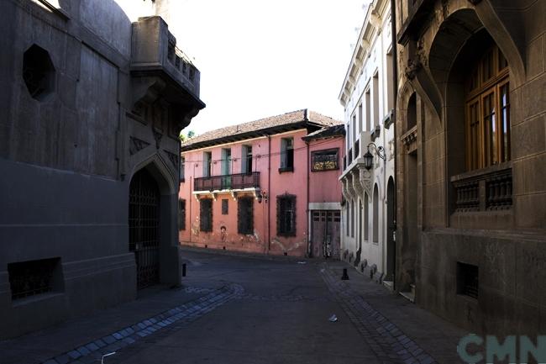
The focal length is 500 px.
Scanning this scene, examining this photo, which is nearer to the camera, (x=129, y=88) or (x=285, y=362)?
(x=285, y=362)

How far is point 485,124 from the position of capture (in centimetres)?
824

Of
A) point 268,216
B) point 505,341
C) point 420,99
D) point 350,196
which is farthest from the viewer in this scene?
point 268,216

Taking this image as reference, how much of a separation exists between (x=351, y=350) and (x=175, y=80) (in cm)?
738

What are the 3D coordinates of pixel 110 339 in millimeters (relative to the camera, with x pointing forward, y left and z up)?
(7285, 2354, -2275)

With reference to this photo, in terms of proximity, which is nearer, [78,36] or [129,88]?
[78,36]

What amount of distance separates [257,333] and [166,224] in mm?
6051

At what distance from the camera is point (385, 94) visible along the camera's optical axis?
14.8m

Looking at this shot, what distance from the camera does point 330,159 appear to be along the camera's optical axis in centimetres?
2845

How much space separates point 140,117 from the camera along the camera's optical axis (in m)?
11.5

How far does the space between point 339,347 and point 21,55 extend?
20.5 ft

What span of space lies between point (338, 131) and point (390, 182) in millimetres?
13149

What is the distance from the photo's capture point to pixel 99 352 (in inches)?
264

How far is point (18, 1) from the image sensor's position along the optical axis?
7266 mm

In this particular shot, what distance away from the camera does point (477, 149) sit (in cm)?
859

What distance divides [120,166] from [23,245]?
11.0 feet

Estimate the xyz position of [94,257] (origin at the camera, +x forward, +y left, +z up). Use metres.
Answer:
(9.30, 3.30, -1.40)

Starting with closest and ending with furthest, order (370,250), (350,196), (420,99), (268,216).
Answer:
(420,99), (370,250), (350,196), (268,216)

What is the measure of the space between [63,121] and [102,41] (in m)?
2.21

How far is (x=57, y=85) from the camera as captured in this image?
8211mm

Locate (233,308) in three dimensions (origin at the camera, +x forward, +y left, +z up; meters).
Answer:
(10.84, 0.86, -2.73)

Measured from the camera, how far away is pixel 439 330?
782 centimetres

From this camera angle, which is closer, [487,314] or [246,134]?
[487,314]
